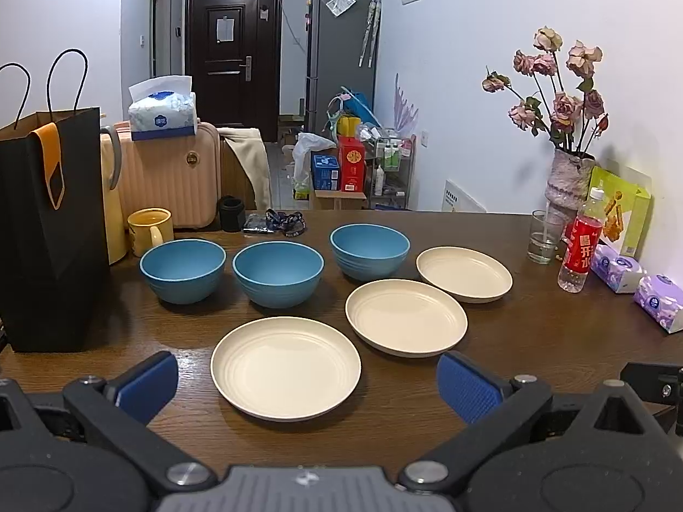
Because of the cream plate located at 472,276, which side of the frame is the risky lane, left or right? Right
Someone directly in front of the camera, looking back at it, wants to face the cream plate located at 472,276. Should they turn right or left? Left
